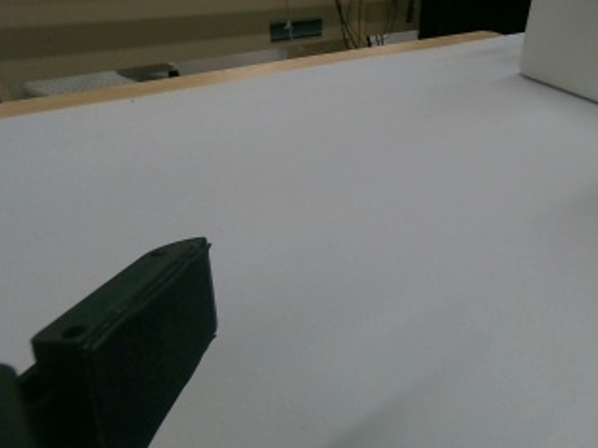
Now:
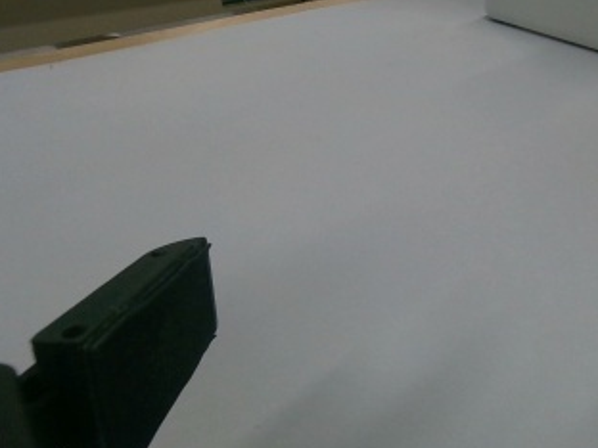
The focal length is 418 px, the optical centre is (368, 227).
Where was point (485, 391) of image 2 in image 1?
[502, 419]
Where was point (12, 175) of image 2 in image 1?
[101, 196]
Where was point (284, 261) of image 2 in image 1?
[330, 289]
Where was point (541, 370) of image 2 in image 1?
[553, 405]
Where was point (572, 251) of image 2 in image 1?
[588, 301]
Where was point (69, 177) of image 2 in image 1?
[148, 200]
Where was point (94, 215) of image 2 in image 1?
[169, 236]
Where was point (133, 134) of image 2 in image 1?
[200, 166]
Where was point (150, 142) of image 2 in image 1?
[215, 174]
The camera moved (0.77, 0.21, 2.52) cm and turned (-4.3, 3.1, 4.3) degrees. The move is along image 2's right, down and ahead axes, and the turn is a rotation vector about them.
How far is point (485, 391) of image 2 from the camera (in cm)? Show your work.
Match in image 1: (502, 419)
Lens distortion: small
Corrected for the turn = (502, 419) rotated by (4.3, -3.1, -4.3) degrees = (486, 370)
Parallax in y = 370 - 391 = -21 px
Pixels from centre = 370 - 227 = 143 px
Depth = (focal length * move down - pixels from centre * move ahead) / parallax = (418 * 0.21 - 143 * 2.52) / (-21) = (87.78 - 360.36) / (-21) = -272.58 / (-21) = 13.0 cm
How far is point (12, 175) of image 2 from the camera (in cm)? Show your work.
Match in image 1: (101, 196)
Lens distortion: small
Corrected for the turn = (101, 196) rotated by (4.3, -3.1, -4.3) degrees = (63, 184)
Parallax in x = 63 - 12 = 51 px
Pixels from centre = 63 - 368 = -305 px
Depth = (focal length * move right - pixels from centre * move ahead) / parallax = (418 * 0.77 - (-305) * 2.52) / 51 = (321.86 - (-768.6)) / 51 = 1090.46 / 51 = 21.4 cm
